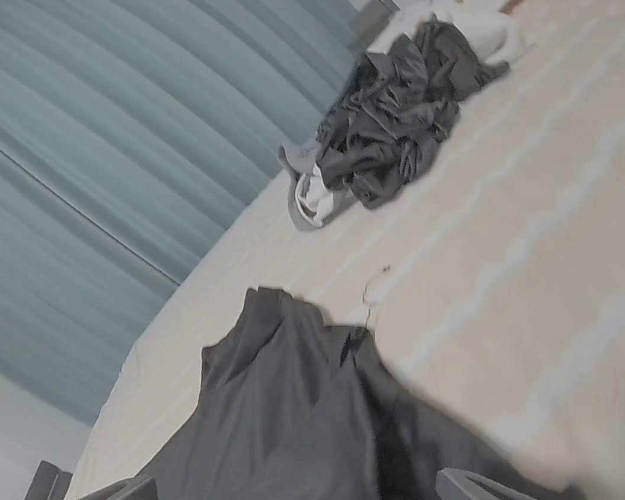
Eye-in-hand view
**Question:** What's the straight distance from the spot at (41,286) over to the spot at (119,191) in metres? Roughly is fine. Return JSON.
**Answer:** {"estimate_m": 0.8}

**Question:** At what distance from the camera does the spot at (276,47) appear in metres? Roughly is fine. Return JSON.
**Answer:** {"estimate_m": 1.4}

**Question:** From the spot at (173,219), how far is the spot at (276,47) in metres? Roughly is fine. Return JSON.
**Answer:** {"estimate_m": 1.0}

**Question:** Is the camera more than 2.2 m away from the spot at (142,223)? Return JSON.
**Answer:** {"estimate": false}

**Question:** Distance of the spot at (185,228) relative to the spot at (160,145) in metres? Roughly is fine. Return JSON.
**Answer:** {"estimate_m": 0.4}

**Question:** Give me the range from the camera to the spot at (173,219). In metres, please. Roughly is fine. Return JSON.
**Answer:** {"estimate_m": 1.6}

